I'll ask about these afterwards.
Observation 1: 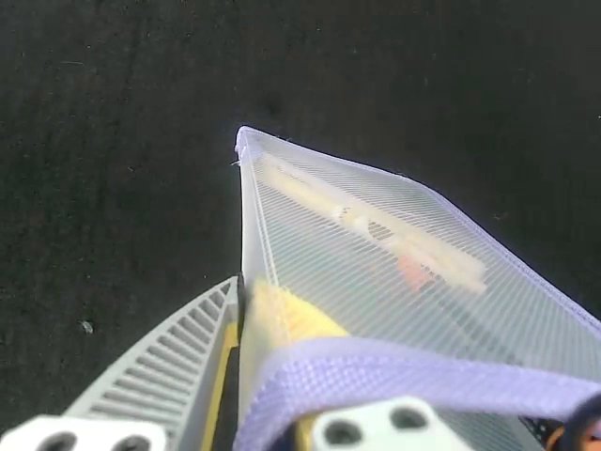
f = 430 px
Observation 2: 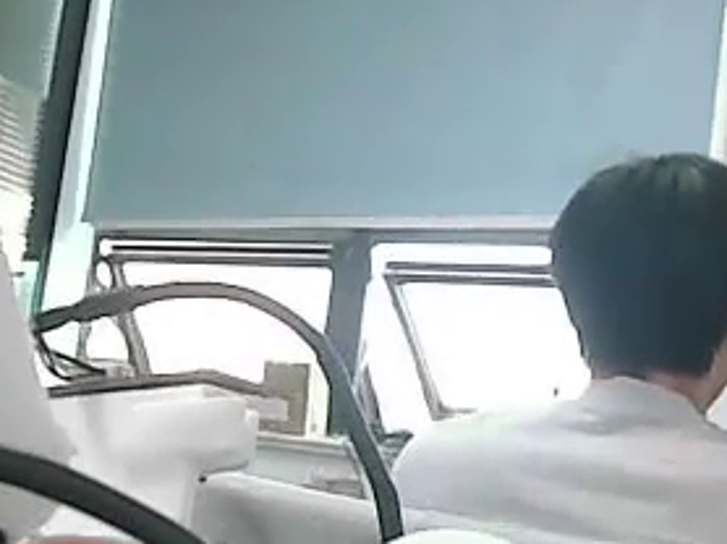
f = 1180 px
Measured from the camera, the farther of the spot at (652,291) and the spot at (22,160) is the spot at (22,160).
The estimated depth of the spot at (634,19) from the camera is 223.7 cm.
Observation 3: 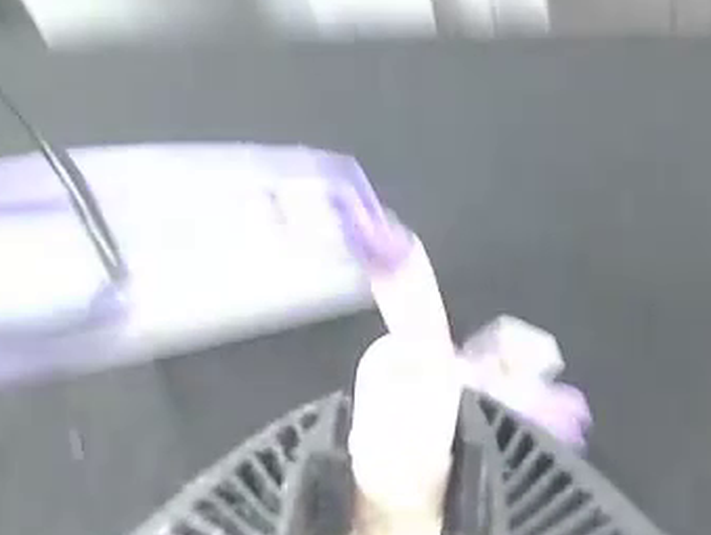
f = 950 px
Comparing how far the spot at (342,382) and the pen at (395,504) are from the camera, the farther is the spot at (342,382).
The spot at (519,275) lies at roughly 40.1 cm from the camera.
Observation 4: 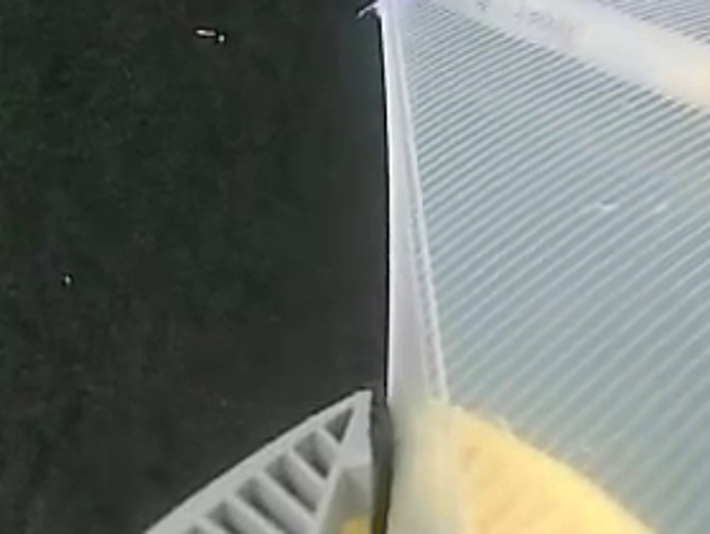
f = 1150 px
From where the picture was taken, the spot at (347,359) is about 26.1 cm away.
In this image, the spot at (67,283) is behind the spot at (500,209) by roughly 4.6 cm.
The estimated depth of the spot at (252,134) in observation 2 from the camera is 287.0 cm.
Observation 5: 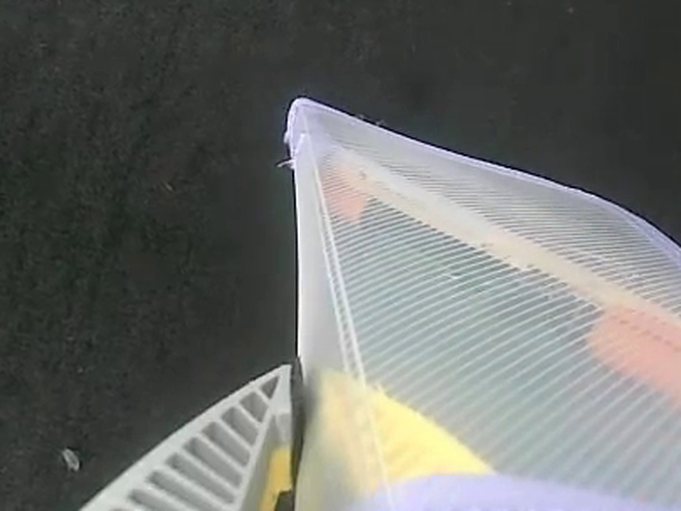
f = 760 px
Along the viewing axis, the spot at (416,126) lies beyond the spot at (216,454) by 16.1 cm.
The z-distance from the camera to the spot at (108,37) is 26.2 cm.
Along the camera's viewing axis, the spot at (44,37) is 26.0 cm out.
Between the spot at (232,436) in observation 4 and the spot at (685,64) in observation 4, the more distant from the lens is the spot at (232,436) in observation 4.
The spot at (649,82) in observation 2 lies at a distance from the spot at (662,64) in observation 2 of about 4.0 cm.
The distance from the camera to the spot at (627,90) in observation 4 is 22.7 cm.
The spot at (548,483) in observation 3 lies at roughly 11.1 cm from the camera.
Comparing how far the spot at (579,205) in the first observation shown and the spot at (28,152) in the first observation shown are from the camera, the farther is the spot at (579,205) in the first observation shown.
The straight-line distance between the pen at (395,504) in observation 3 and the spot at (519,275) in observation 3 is 28.2 cm.
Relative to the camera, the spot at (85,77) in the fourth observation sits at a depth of 25.4 cm.
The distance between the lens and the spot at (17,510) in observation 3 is 39.1 cm.
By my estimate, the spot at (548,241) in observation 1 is 29.8 cm from the camera.
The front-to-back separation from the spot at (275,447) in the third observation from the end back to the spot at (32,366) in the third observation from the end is 30.7 cm.
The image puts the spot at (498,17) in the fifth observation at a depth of 27.5 cm.
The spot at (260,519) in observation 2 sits 71.4 cm from the camera.
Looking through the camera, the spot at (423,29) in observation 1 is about 28.1 cm away.
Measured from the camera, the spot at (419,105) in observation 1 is 28.3 cm away.
